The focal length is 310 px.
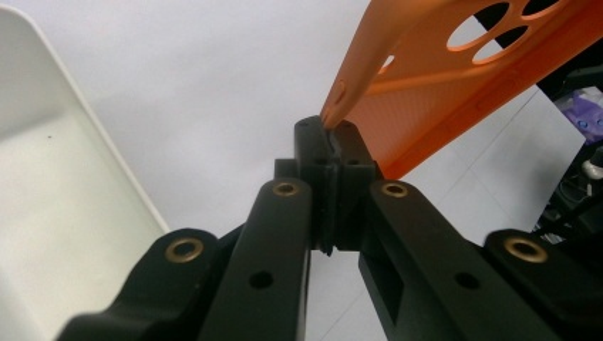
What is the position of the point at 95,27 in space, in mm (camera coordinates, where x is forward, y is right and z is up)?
(267, -180, 125)

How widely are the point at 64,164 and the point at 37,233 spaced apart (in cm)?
5.0

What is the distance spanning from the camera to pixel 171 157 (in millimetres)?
253

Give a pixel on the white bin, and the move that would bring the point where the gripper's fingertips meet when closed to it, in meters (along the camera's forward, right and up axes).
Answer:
[64,176], offset (0.111, -0.174, -0.009)

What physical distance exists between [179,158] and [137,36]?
0.409 feet

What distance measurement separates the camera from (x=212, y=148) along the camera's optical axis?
26.8cm

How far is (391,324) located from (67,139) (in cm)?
25.7

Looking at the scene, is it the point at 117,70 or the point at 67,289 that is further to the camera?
the point at 117,70

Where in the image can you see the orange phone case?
(455, 78)

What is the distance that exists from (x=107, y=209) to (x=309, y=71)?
9.14 inches

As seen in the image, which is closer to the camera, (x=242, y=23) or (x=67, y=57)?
(x=67, y=57)

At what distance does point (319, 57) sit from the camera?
35.0cm

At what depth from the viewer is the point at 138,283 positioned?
55 mm

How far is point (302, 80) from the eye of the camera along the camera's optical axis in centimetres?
32.9

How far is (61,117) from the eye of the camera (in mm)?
231

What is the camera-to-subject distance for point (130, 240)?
8.67 inches

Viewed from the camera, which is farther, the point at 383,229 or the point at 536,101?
the point at 536,101

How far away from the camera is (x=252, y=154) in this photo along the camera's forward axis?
28.0cm

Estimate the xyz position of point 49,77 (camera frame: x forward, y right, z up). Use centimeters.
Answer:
(20.4, -16.8, 6.2)
